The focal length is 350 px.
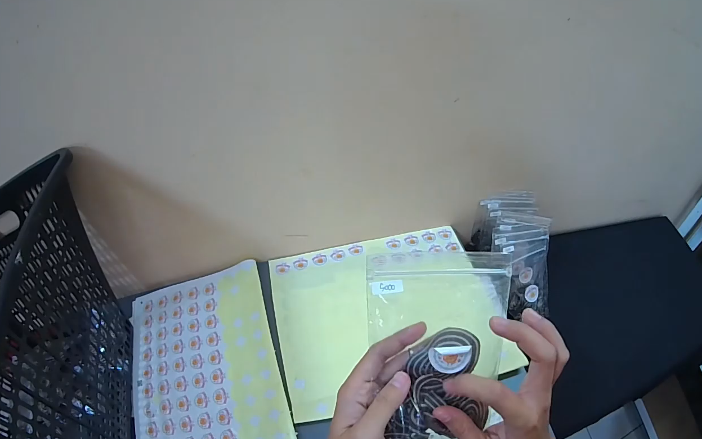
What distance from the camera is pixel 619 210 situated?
2.249 ft

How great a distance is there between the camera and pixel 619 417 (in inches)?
38.19

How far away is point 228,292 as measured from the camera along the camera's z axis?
523 millimetres

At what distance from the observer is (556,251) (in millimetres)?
703

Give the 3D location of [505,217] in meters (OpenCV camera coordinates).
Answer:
(0.261, -0.010, 0.549)

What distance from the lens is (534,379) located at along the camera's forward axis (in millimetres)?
180

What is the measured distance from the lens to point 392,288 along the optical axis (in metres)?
0.215

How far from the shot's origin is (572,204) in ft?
2.126

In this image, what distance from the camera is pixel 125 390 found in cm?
40.2

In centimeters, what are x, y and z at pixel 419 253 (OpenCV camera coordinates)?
(11.5, 5.7, 57.1)

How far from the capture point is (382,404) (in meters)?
0.197
